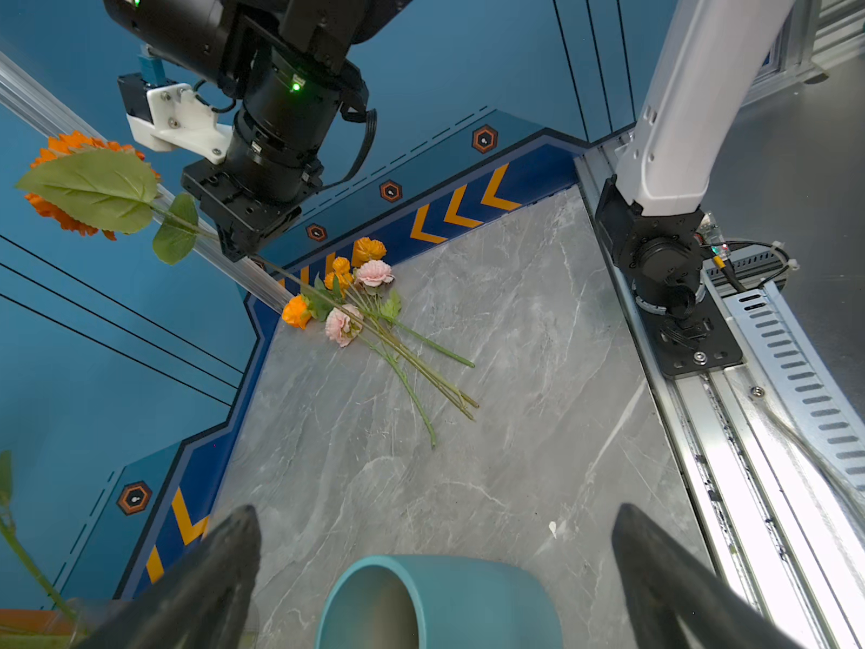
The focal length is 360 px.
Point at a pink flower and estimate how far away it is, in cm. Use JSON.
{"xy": [340, 328], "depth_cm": 66.3}
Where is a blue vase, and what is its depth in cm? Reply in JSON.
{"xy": [416, 587], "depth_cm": 18.6}
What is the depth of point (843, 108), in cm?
43.5
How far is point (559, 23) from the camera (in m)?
0.499
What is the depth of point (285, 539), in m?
0.521
